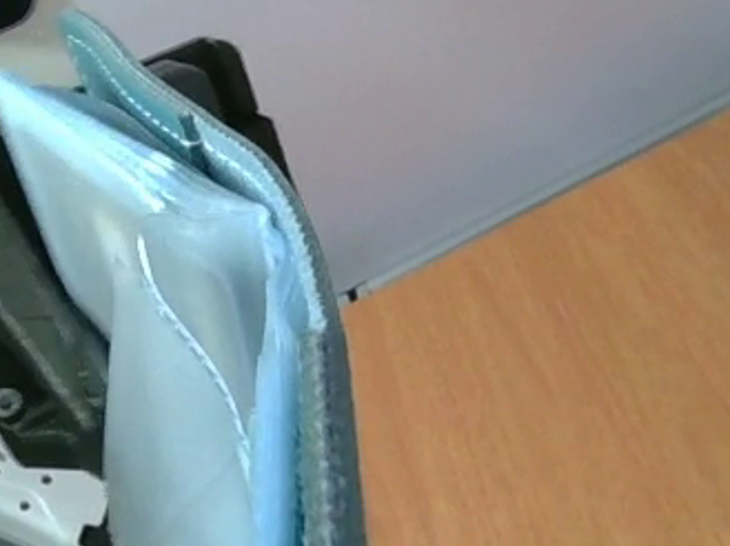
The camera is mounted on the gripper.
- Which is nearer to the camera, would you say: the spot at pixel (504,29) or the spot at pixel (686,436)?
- the spot at pixel (686,436)
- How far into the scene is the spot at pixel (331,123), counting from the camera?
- 28 inches
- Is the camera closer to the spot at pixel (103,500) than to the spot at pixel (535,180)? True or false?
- true
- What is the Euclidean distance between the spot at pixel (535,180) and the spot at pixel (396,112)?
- 6 inches
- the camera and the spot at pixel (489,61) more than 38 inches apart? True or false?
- false
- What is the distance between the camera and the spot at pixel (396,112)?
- 28 inches
